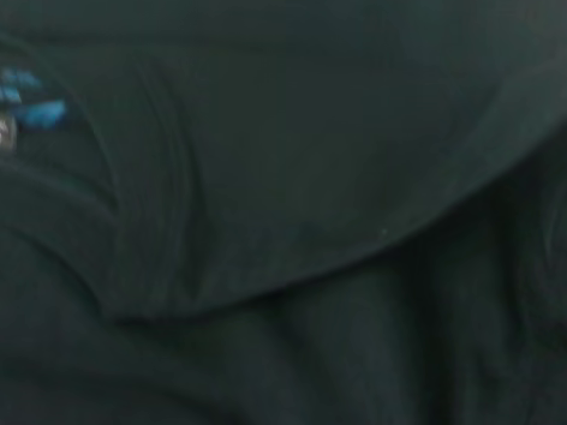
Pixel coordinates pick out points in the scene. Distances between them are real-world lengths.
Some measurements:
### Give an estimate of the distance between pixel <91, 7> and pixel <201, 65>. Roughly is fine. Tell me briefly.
About 6 cm apart.

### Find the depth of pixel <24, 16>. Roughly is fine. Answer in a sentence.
Its depth is about 33 cm.

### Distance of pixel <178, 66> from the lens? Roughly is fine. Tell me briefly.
Somewhere near 30 cm.

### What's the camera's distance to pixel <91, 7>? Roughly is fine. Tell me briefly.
Somewhere near 32 cm.

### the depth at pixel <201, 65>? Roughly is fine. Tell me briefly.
Somewhere near 29 cm.

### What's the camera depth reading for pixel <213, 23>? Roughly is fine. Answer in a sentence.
That's 30 cm.

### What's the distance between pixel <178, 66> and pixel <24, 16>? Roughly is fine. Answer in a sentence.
The distance is about 8 cm.

